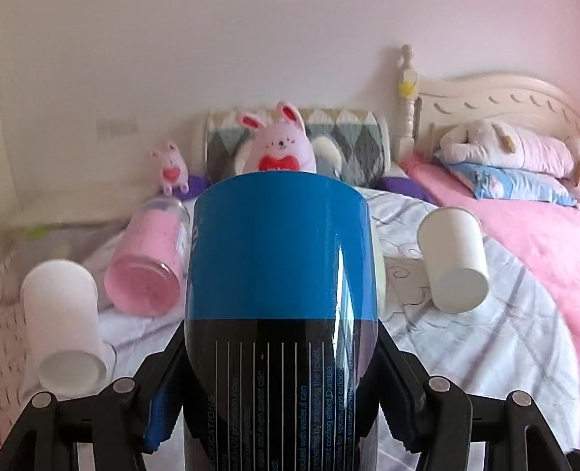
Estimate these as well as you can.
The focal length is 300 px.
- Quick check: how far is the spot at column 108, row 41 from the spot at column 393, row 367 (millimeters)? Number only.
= 1598
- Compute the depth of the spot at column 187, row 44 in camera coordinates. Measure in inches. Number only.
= 41.6
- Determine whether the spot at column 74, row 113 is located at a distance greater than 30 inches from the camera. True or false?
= true
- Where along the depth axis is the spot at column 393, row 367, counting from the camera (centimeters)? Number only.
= 8.1
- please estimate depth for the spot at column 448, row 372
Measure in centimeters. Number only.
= 17.8
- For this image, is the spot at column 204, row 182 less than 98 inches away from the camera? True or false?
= true
